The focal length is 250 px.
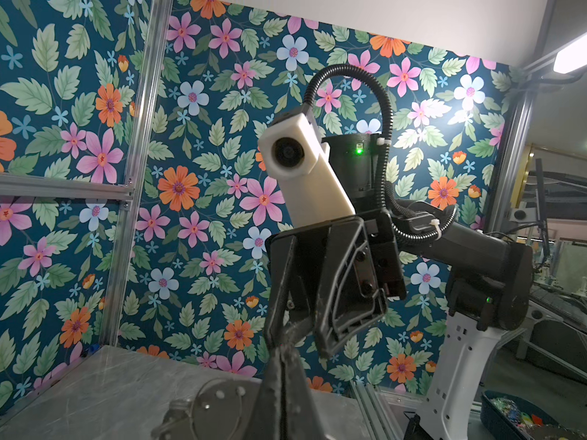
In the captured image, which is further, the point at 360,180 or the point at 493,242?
the point at 493,242

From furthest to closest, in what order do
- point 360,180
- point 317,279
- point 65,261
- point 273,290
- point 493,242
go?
point 65,261
point 493,242
point 360,180
point 317,279
point 273,290

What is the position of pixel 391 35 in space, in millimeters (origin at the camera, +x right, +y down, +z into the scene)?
(277, -488, 713)

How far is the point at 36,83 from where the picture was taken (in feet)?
1.31

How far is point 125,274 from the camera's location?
2.282 feet

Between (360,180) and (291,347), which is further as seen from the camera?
(360,180)

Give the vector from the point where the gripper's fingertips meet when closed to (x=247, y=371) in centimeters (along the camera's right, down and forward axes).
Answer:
(-13.7, 37.6, 64.3)

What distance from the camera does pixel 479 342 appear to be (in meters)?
0.39

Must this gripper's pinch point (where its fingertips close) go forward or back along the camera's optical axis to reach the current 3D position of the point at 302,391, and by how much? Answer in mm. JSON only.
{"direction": "back", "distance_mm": 24}

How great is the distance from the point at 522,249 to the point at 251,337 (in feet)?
2.15

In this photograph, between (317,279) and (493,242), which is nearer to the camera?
(317,279)

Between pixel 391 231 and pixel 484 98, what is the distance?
2.525 feet

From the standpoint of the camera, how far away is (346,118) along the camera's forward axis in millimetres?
703

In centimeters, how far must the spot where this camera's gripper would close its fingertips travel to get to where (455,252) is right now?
31.0

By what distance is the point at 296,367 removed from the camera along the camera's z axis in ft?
0.26

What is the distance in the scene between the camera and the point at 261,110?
69.3cm

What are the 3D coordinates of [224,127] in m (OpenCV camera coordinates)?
(-0.197, -0.244, 0.692)

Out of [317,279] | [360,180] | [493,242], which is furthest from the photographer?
[493,242]

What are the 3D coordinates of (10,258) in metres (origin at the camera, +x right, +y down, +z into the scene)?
(-0.491, 0.062, 0.409)

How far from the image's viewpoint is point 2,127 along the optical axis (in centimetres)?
36.2

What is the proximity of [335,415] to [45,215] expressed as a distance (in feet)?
2.06

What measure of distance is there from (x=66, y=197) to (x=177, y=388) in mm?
464

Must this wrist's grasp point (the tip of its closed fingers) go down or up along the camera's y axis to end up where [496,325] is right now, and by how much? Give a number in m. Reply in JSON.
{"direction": "down", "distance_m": 0.100}

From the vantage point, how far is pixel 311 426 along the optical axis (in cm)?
5.9

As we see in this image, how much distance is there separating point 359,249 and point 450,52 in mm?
804

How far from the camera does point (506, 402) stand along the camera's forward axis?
0.71m

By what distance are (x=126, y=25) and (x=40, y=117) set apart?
0.30 metres
